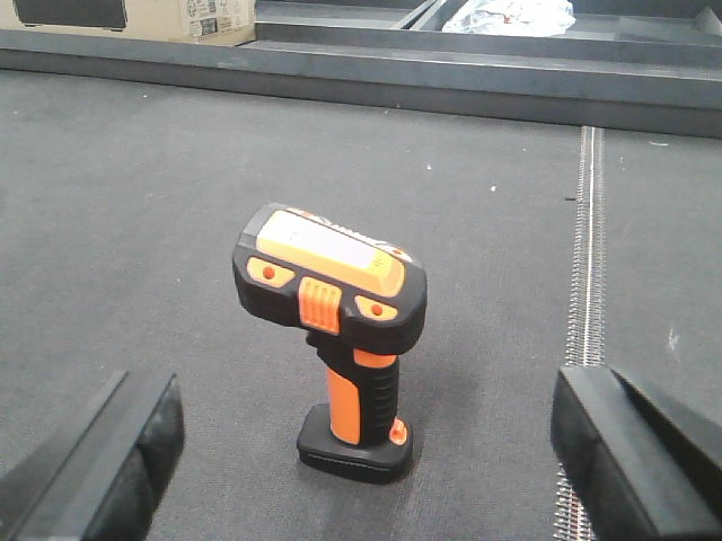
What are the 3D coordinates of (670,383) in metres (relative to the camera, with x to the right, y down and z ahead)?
(0.240, 0.103, 0.440)

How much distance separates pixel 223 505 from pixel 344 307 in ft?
0.60

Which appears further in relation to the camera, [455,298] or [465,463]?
[455,298]

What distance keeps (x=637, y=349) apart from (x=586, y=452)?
425 millimetres

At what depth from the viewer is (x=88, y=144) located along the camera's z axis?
837mm

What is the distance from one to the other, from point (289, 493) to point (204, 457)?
6.9 cm

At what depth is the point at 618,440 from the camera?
0.289ft

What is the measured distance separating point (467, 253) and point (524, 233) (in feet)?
0.24

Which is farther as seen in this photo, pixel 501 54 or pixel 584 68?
pixel 501 54

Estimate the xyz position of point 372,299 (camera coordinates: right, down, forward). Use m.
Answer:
(0.006, 0.024, 0.290)

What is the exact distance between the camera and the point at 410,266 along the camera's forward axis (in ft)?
1.02

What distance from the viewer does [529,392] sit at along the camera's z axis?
1.440ft

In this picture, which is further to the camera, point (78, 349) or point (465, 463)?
point (78, 349)

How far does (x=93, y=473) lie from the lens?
0.08m

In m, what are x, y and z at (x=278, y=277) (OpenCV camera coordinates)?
(-0.043, 0.013, 0.287)

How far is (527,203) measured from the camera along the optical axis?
660 mm

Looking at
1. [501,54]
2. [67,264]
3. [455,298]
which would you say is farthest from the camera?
[501,54]

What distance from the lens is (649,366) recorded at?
0.46 meters

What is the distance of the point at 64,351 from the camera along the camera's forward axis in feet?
1.61

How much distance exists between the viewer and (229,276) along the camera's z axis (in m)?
0.57

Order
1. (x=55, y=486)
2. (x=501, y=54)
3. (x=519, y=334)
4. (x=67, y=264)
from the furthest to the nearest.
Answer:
1. (x=501, y=54)
2. (x=67, y=264)
3. (x=519, y=334)
4. (x=55, y=486)

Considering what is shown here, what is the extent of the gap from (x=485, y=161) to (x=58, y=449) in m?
0.71

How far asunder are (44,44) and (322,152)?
2.120ft
